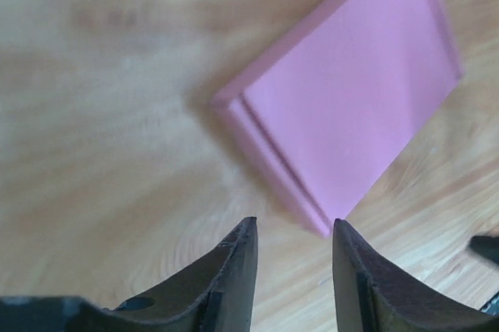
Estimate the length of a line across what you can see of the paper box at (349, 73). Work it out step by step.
True size ≈ 8.1 cm
Opposite edges: (303, 20), (408, 141)
Apparent size = √((408 − 303)² + (141 − 20)²) = 160 px
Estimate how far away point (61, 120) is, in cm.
13.9
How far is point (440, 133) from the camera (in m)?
0.268
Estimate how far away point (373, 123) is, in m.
0.193
